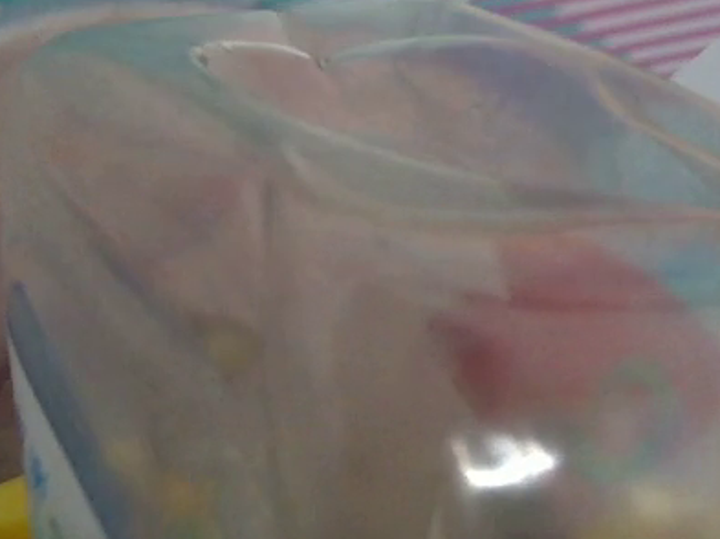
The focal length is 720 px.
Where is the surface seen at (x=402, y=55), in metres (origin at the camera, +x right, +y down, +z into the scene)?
(0.014, -0.069, 0.229)

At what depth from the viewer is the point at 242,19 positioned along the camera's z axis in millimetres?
194

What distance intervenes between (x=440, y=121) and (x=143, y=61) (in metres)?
0.10

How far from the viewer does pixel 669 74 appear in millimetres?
262

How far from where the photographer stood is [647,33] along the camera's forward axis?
24.5cm

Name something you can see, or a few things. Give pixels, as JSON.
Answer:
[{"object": "clear bottle", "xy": [427, 354]}]

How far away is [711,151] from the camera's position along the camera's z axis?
29.2 cm

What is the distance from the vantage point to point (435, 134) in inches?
9.23

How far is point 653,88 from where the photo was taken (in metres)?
0.27

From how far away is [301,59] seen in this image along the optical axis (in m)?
0.21

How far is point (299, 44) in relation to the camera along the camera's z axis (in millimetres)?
207

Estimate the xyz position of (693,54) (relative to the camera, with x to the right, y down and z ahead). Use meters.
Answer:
(0.119, -0.077, 0.255)
